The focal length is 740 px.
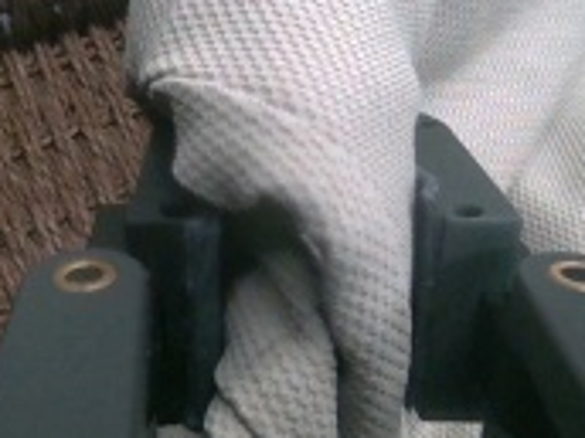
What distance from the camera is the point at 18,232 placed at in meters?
0.231

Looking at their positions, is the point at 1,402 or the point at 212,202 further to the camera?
the point at 212,202

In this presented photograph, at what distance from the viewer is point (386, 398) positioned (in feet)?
0.270

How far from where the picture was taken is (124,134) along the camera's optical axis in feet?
0.859

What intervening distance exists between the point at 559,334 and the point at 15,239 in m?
0.196

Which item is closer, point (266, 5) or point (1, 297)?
point (266, 5)

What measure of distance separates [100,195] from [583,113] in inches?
6.11

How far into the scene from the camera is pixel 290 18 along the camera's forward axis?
0.283ft

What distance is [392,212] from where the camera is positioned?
0.272 feet

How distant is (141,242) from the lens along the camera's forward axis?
83 mm

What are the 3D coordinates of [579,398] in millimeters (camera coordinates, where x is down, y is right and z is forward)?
(15, 24, 63)

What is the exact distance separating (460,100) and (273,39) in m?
0.071

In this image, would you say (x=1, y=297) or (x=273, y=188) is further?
(x=1, y=297)

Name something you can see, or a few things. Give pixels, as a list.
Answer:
- cloth [474, 137]

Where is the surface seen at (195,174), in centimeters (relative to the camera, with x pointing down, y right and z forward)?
(-0.5, -1.1, 8.4)

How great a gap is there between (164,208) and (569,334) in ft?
0.148

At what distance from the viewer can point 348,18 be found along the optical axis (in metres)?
0.089

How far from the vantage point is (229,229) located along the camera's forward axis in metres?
0.086
